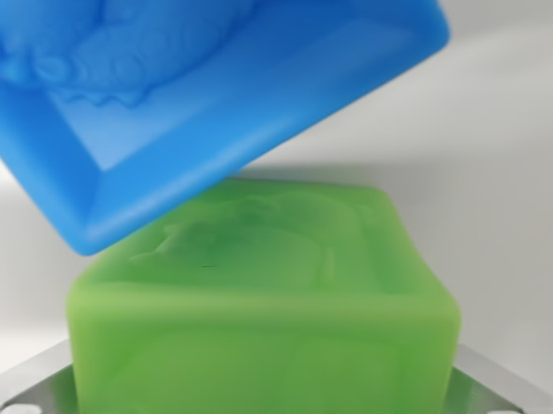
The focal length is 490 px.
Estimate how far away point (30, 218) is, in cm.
11.8
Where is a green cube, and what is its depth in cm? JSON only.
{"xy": [272, 297], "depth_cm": 7.0}
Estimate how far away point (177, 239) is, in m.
0.09
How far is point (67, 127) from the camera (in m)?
0.06
